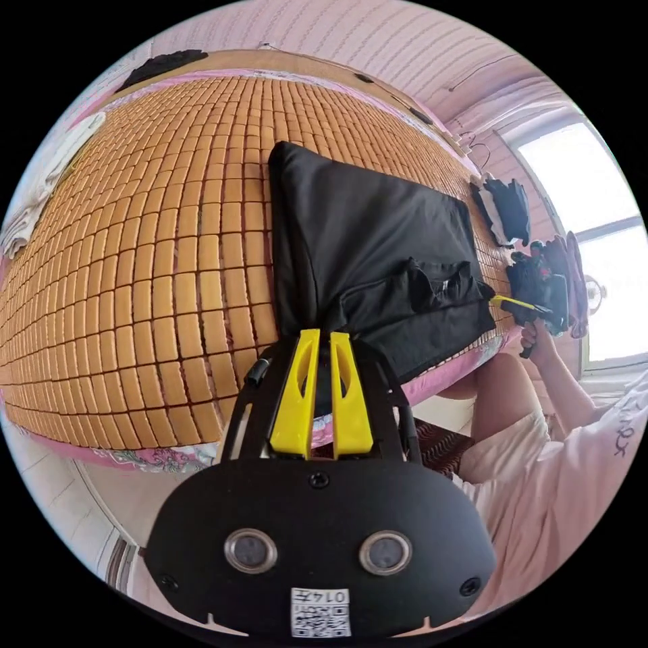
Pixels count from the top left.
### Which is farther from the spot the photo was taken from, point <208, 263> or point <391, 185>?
point <391, 185>

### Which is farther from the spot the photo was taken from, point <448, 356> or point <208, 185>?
point <448, 356>

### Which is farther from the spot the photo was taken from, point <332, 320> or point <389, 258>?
point <389, 258>

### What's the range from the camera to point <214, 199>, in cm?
18.7 cm

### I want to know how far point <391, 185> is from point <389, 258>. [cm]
18.3 cm

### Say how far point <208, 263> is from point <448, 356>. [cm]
41.6 cm

